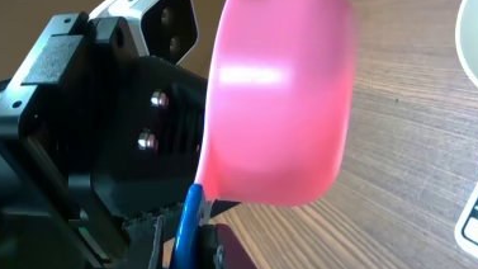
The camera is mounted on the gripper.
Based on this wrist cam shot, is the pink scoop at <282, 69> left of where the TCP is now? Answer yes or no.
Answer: no
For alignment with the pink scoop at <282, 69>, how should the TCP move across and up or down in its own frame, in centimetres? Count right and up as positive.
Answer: [2.4, 3.3]
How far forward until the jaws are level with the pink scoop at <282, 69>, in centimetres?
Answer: 2.6
